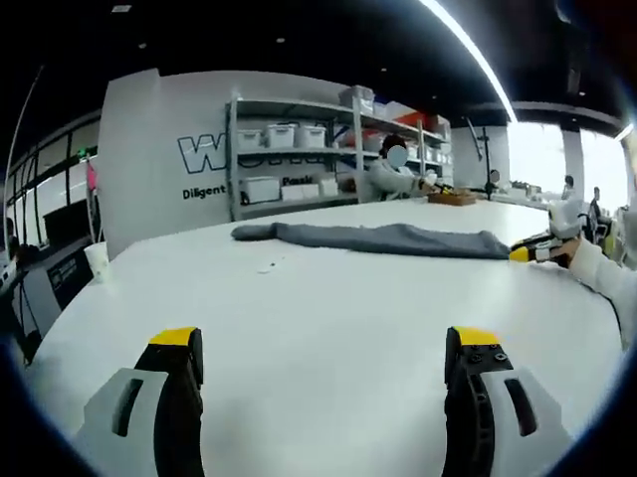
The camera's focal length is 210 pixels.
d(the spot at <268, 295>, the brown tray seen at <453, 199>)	1.25 m
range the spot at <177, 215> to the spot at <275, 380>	2.54 m
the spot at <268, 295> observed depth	0.27 m
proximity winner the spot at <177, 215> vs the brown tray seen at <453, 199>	The brown tray seen at <453, 199>
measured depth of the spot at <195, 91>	1.77 m
